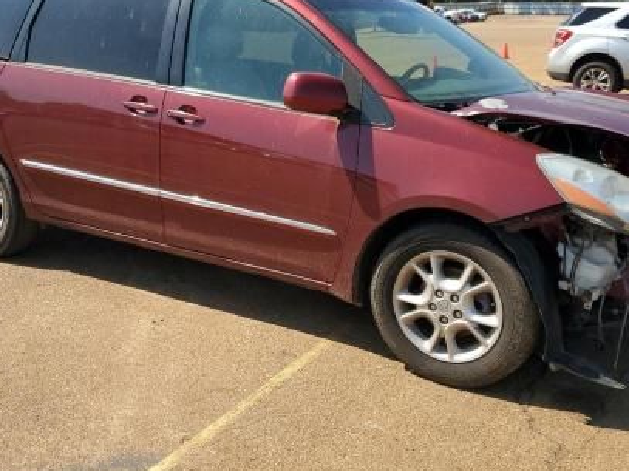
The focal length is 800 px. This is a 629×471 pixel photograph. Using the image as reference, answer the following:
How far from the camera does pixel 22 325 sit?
4183 mm

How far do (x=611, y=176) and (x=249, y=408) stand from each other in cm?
178

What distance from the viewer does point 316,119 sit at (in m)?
3.69

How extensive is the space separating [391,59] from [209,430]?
6.28 feet

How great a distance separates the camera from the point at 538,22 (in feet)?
225

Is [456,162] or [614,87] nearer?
[456,162]

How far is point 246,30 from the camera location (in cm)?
398

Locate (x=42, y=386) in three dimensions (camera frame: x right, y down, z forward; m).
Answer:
(-1.19, 0.66, 3.56)

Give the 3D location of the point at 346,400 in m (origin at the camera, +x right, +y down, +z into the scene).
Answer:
(0.14, 0.71, 3.47)

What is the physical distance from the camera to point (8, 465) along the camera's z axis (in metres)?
2.98

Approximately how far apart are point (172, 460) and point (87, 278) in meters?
2.12

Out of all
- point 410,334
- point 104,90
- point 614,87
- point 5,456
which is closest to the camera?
point 5,456

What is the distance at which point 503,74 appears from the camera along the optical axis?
445 centimetres

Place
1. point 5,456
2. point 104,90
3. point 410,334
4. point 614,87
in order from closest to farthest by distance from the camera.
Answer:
point 5,456, point 410,334, point 104,90, point 614,87

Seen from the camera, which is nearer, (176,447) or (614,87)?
(176,447)

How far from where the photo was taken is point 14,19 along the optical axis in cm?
483

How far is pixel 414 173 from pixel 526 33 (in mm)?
43986

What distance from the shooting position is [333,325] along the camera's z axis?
427cm

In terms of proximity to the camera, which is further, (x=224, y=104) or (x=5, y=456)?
(x=224, y=104)

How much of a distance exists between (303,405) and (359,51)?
1629mm

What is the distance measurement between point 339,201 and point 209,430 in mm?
1160

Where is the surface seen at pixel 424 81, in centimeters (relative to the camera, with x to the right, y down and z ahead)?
(53, -75, 387)

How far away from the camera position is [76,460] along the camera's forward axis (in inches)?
119
